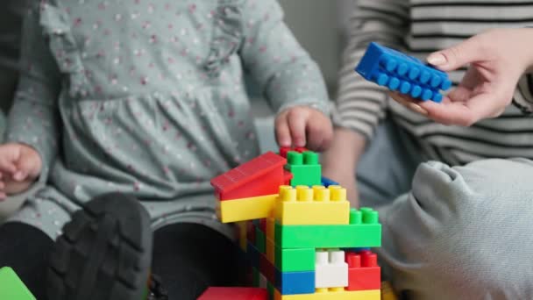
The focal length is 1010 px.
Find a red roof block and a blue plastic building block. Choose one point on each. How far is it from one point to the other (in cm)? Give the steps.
Red roof block: pixel (252, 178), depth ≈ 91.5 cm
Blue plastic building block: pixel (402, 73), depth ≈ 90.9 cm
Offset in the image plane ≈ 16.6 cm
Depth offset = 91.5 − 90.9 = 0.6 cm
Total distance = √(offset in the image plane² + depth offset²) = √(16.6² + 0.6²) = 16.6 cm
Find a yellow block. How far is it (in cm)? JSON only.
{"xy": [312, 205], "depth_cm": 87.8}
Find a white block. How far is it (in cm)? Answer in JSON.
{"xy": [330, 269], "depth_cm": 87.5}
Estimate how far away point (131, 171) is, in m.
1.128
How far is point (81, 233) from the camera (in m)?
0.852
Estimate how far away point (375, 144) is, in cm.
129.1
